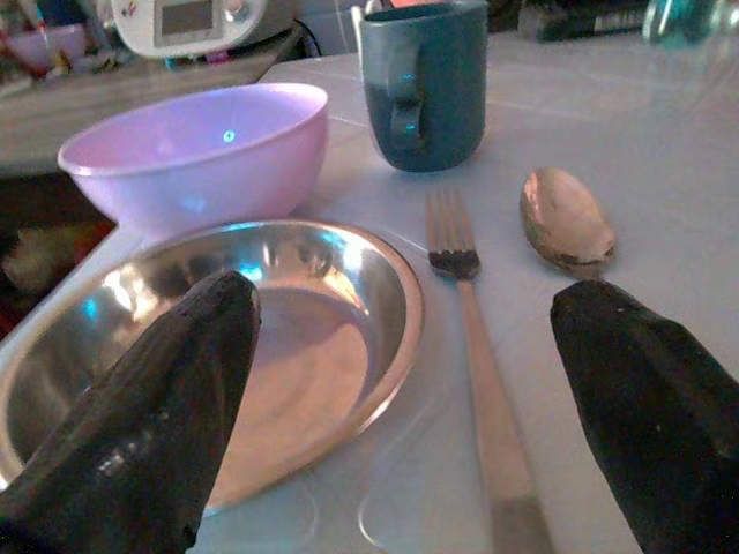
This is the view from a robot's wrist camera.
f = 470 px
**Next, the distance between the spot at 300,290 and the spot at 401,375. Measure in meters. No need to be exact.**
0.09 meters.

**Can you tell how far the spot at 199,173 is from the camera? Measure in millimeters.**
207 millimeters.

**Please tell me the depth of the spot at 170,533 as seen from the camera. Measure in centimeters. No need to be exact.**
6 centimeters.

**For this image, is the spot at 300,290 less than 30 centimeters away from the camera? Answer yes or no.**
Yes.

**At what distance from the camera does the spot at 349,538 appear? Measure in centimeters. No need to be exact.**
13 centimeters.

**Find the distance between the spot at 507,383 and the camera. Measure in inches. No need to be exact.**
7 inches.

